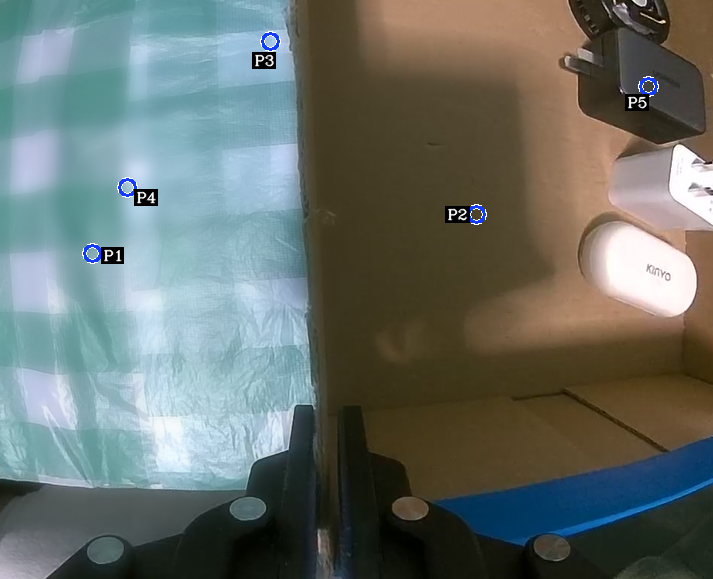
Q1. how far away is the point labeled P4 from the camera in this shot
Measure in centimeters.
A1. 18.4

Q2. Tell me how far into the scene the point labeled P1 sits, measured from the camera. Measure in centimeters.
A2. 18.5

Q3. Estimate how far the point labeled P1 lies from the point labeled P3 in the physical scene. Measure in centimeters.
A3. 12.7

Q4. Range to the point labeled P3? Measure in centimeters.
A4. 18.6

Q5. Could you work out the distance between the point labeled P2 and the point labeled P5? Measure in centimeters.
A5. 10.9

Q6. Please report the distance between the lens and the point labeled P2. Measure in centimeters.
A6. 20.1

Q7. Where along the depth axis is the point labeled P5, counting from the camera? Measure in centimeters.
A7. 16.9

